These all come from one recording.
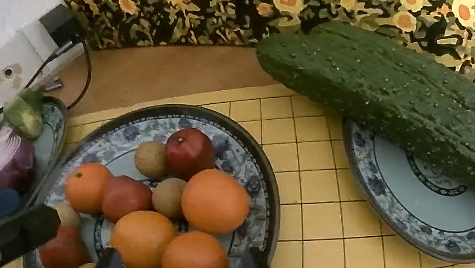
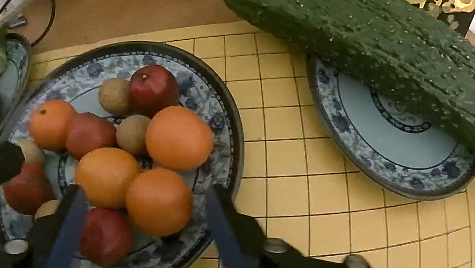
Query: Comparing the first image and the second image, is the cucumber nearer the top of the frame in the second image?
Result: yes
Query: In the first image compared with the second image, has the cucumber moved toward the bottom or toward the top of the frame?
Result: toward the bottom
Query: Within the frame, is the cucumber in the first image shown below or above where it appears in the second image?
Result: below
